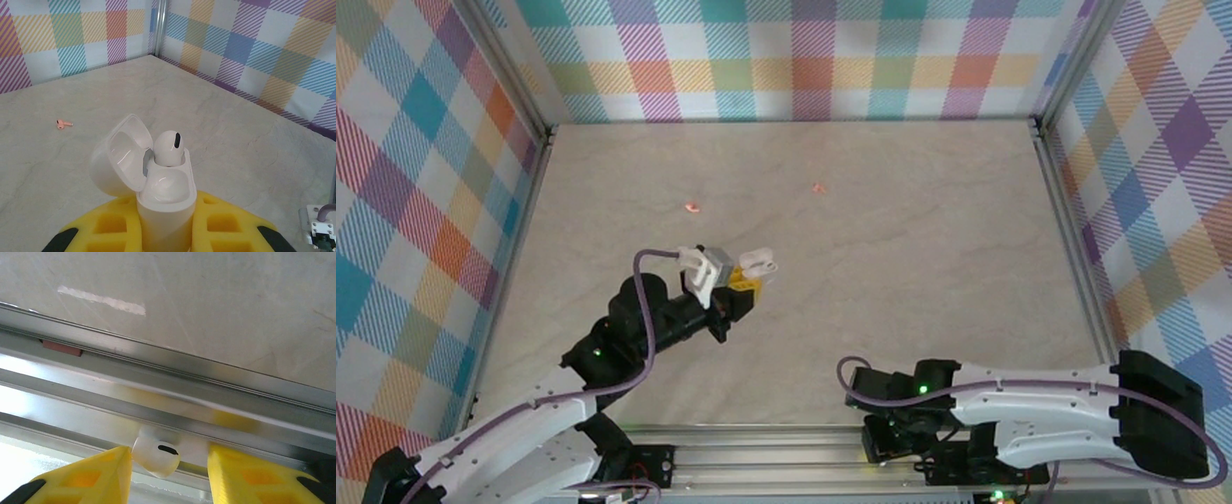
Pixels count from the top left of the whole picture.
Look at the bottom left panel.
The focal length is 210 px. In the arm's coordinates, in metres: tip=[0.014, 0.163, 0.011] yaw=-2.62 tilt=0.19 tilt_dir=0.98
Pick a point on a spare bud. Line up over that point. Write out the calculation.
Spare bud: at (156, 458)
Spot straight below the gripper: (169, 453)
Offset right in the picture ~ -0.006 m
Offset up in the picture ~ -0.002 m
Picture right, in the arm's axes = (cos(yaw), sin(yaw)) = (cos(-2.62), sin(-2.62)) = (-0.867, -0.498)
Picture up, in the arm's axes = (-sin(yaw), cos(yaw)) = (0.498, -0.867)
Move = offset right * picture right + offset up * picture up = -0.006 * (-0.867, -0.498) + (-0.002) * (0.498, -0.867) = (0.004, 0.005) m
New position = tip + move = (0.014, 0.163) + (0.004, 0.005) = (0.018, 0.168) m
Distance to move = sqrt(0.004**2 + 0.005**2) = 0.006 m
Lined up already (within 0.02 m)? 0.006 < 0.02, so yes
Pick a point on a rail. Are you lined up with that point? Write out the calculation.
Rail: at (157, 373)
Spot straight below the gripper: (169, 453)
Offset right in the picture ~ -0.006 m
Offset up in the picture ~ 0.038 m
Picture right, in the arm's axes = (cos(yaw), sin(yaw)) = (cos(-2.62), sin(-2.62)) = (-0.867, -0.498)
Picture up, in the arm's axes = (-sin(yaw), cos(yaw)) = (0.498, -0.867)
Move = offset right * picture right + offset up * picture up = -0.006 * (-0.867, -0.498) + 0.038 * (0.498, -0.867) = (0.024, -0.030) m
New position = tip + move = (0.014, 0.163) + (0.024, -0.030) = (0.038, 0.133) m
Distance to move = sqrt(0.024**2 + (-0.030)**2) = 0.038 m
Lined up (within 0.02 m)? 0.038 >= 0.02, so no
